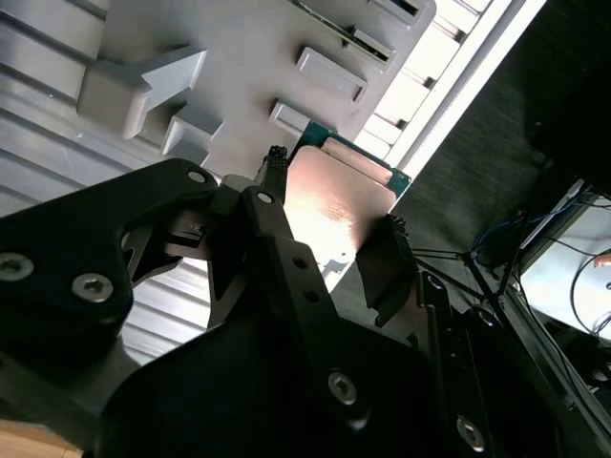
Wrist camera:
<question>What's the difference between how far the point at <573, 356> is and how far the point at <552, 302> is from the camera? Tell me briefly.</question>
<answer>by 24 centimeters</answer>
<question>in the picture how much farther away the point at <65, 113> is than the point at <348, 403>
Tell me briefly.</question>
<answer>About 27 centimeters further away.</answer>
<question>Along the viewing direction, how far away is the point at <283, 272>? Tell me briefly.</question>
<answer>Somewhere near 8 centimeters.</answer>
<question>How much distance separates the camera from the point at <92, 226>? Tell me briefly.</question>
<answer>Around 7 centimeters.</answer>
